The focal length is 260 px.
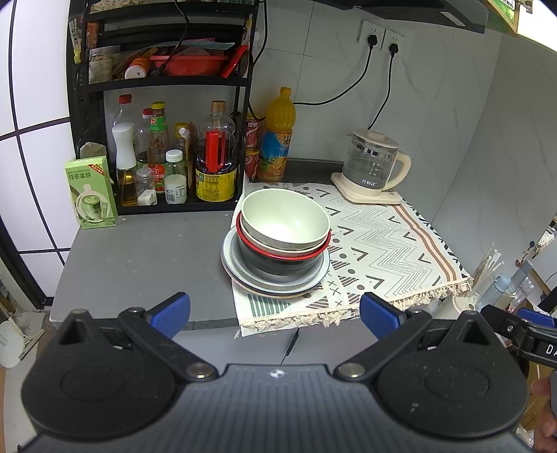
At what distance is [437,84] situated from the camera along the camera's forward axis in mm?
709

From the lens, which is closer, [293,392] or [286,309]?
[293,392]

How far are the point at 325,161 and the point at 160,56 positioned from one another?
0.61 m

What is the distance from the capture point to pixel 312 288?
0.42 meters

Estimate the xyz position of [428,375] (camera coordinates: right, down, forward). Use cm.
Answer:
(4.0, 3.7, 5.1)

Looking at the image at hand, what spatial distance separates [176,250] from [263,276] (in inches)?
7.79

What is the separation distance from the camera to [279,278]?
0.41 meters

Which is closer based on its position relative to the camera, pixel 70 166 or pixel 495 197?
pixel 70 166

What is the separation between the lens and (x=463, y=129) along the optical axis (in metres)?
0.88

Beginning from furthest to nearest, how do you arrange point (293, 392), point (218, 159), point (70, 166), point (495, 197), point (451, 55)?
point (495, 197)
point (451, 55)
point (218, 159)
point (70, 166)
point (293, 392)

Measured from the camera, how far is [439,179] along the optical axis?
1.05 m

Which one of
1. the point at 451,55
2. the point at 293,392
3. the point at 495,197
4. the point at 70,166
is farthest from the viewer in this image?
the point at 495,197

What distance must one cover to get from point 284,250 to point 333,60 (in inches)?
23.09

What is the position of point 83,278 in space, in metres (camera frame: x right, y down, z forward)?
(-0.363, 0.088, 0.386)

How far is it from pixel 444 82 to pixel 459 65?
12.7 cm

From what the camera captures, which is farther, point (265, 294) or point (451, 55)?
point (451, 55)

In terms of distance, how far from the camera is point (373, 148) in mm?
642

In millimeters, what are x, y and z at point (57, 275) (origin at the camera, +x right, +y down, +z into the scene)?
(-984, 197, 851)

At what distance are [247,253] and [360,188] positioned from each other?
1.482ft

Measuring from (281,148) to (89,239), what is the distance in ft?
1.73

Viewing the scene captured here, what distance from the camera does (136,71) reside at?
375 mm

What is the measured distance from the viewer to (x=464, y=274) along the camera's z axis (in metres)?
0.57

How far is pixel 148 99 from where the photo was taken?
0.54 meters
